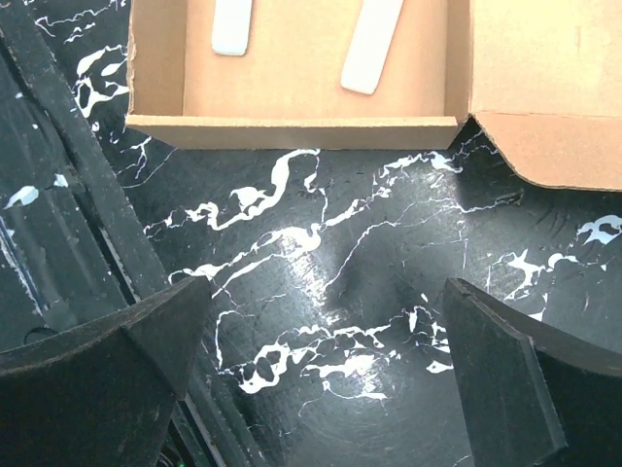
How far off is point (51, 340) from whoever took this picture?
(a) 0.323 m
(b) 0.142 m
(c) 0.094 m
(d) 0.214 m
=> c
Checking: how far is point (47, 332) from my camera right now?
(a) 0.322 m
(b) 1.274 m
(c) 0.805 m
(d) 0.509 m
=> a
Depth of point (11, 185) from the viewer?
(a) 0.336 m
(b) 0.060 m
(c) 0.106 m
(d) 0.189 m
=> a
